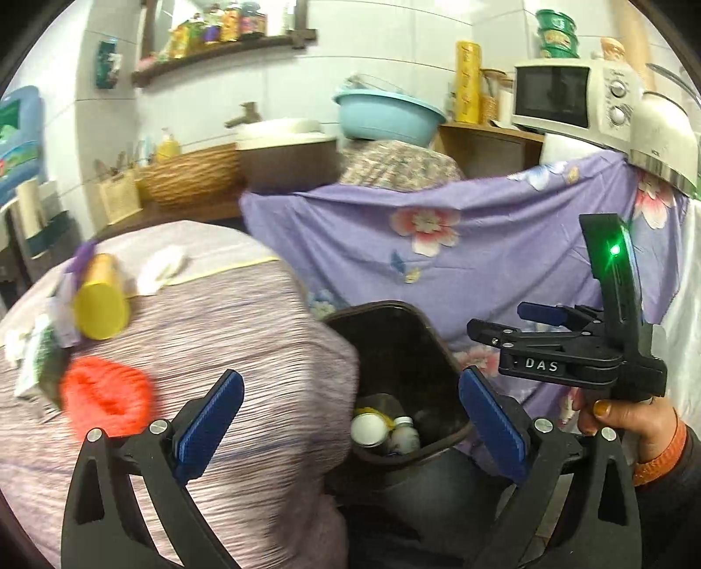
How far does the blue basin at (387, 113) lie from the point of view of this shot?
Approx. 60.1 centimetres.
Need depth of the table at (218, 332) from the camera.
Approx. 23.2 centimetres.
In terms of distance from the camera, does the white wad at (161, 269) exceed the purple floral sheet at (503, 245)?
No.
Verify: the dark bin at (431, 350) has smaller depth from the camera than the wicker basket at (193, 175).
Yes.
What is the Euclidean distance between the wicker basket at (193, 175) and the white wad at (161, 269)?
Approx. 41.2 centimetres.
Give the depth of the spot at (451, 111) relative to the camera.
Approx. 85.6 centimetres.
